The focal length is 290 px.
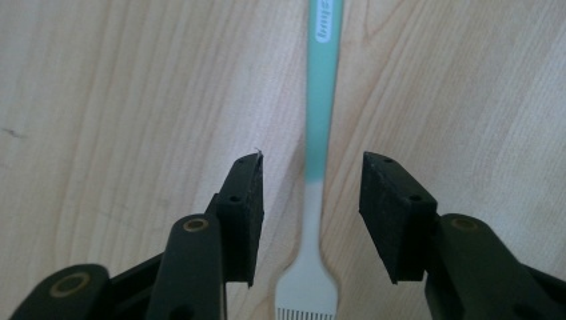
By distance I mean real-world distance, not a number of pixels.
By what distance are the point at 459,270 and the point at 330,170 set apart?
89mm

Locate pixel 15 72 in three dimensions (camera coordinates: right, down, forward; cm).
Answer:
(-15.0, -4.9, 16.2)

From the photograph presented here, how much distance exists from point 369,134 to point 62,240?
0.603ft

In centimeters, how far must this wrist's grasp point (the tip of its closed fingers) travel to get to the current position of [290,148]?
3.4

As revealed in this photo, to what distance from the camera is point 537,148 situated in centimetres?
12.9

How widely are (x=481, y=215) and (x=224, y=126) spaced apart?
0.13m

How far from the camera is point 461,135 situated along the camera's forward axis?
133 mm

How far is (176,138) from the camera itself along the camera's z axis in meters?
0.15

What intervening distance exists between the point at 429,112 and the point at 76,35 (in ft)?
0.61

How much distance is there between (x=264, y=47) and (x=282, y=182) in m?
0.07

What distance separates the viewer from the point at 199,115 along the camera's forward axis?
0.489ft

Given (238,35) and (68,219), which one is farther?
(68,219)

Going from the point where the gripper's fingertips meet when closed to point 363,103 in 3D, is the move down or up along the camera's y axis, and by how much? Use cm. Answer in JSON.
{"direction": "up", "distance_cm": 3.4}

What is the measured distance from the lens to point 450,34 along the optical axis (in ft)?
0.42

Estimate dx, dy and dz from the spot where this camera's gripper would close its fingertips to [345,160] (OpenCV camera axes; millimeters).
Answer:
(21, -7, 28)

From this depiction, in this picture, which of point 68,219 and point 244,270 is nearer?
point 244,270

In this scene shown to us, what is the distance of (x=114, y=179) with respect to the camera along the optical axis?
0.16 m

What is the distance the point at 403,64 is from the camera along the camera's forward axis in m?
0.13

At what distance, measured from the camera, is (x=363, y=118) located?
0.14 meters

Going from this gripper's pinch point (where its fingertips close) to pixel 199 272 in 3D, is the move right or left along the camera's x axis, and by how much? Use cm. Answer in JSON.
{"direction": "left", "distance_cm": 2.6}

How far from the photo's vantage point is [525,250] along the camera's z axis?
0.441ft

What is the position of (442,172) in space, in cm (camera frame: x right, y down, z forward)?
(7.5, 0.6, 13.6)

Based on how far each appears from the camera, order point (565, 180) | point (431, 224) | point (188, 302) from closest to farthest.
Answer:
point (188, 302)
point (431, 224)
point (565, 180)

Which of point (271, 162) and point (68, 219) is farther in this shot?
point (68, 219)

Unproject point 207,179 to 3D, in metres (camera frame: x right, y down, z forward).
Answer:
(-0.040, 0.010, 0.152)

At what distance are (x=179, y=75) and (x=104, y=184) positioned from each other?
0.07 metres

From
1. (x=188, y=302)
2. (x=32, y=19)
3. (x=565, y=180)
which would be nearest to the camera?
(x=188, y=302)
